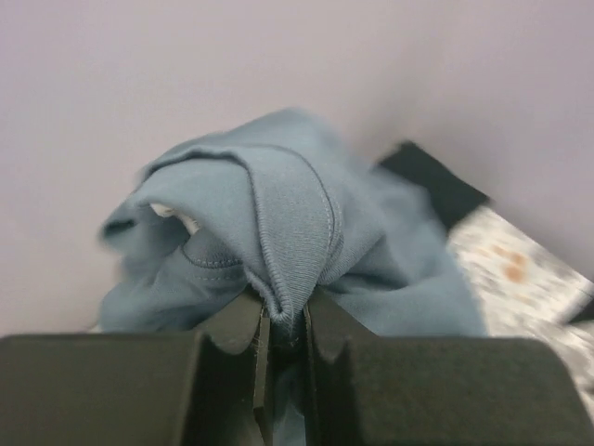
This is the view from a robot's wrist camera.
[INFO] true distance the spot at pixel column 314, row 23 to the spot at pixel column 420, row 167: 48.8 cm.
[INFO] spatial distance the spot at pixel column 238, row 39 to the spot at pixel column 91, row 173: 23.2 cm.
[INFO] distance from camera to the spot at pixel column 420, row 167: 86.0 cm.
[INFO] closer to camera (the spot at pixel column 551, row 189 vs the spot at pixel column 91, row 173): The spot at pixel column 91, row 173.
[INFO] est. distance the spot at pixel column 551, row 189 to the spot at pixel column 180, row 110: 71.9 cm.
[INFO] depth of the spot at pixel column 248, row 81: 47.5 cm.
